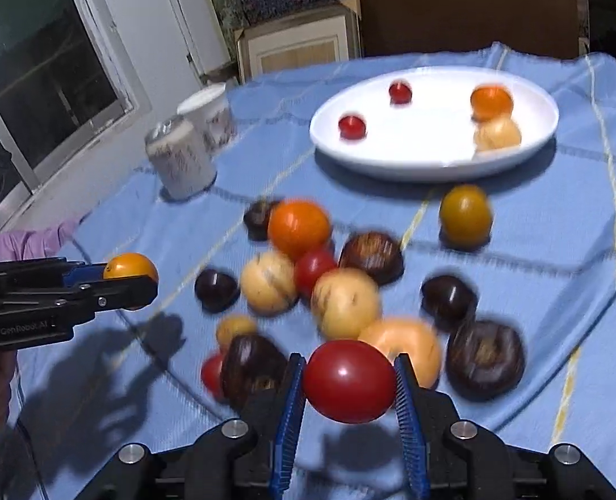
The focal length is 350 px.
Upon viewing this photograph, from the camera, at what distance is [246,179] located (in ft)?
1.25

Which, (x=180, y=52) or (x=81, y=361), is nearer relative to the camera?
(x=81, y=361)

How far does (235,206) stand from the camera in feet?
1.15

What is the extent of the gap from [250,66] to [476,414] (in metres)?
1.72

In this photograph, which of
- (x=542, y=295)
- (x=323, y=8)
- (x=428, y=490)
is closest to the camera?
(x=428, y=490)

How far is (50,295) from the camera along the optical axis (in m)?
0.15

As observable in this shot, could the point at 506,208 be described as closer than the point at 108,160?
Yes

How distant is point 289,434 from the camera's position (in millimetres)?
80

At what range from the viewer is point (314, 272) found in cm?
20.9

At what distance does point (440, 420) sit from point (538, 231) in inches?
7.64

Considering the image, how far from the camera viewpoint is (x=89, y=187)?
122.9cm

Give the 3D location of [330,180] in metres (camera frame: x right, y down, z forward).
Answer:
(0.020, -0.066, 0.325)

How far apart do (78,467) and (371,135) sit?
415 mm

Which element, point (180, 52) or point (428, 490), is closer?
point (428, 490)

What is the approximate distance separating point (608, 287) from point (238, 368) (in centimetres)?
20.7

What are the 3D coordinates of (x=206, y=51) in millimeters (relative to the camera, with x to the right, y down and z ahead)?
(-512, -958, 1449)

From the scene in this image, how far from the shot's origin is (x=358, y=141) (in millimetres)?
354

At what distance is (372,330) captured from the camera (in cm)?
16.7

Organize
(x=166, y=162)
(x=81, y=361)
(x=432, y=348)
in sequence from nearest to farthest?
(x=432, y=348) → (x=81, y=361) → (x=166, y=162)

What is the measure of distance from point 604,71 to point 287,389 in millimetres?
604

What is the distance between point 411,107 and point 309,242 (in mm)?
260

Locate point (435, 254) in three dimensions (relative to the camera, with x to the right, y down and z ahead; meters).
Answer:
(0.085, 0.002, 0.224)

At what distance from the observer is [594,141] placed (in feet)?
0.85
